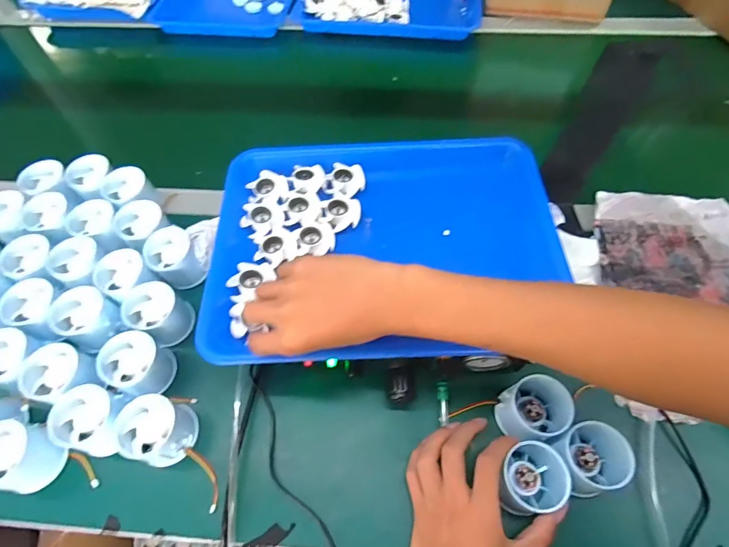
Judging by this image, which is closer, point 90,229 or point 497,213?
point 497,213

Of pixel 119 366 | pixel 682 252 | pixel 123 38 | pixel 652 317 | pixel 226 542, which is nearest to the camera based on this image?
pixel 652 317

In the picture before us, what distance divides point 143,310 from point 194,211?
191mm

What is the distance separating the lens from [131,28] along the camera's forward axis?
2.517 ft

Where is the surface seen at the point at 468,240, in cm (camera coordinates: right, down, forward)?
(10.7, -3.4, 41.5)

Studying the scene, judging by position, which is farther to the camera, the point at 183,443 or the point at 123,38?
the point at 123,38

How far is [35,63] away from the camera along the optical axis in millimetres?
863

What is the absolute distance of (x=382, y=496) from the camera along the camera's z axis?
36.0 cm

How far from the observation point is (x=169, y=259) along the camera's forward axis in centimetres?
45.3

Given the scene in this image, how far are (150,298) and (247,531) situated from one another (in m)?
0.243

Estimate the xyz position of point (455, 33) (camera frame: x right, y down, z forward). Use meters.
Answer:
(0.163, -0.427, 0.721)

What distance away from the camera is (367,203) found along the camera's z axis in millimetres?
446

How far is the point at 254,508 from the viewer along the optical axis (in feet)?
1.183

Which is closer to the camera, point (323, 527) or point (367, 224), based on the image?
point (323, 527)

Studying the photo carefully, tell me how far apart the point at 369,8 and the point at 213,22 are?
296mm

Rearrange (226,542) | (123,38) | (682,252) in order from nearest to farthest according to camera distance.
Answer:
(226,542) < (682,252) < (123,38)

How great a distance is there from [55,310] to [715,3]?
1.095m

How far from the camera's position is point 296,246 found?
402 mm

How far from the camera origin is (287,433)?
384 mm

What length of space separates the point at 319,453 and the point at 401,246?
0.216 metres

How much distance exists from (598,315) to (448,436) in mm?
170

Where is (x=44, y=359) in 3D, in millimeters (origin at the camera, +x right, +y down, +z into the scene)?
(-309, 83, 390)

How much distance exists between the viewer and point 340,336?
288 mm
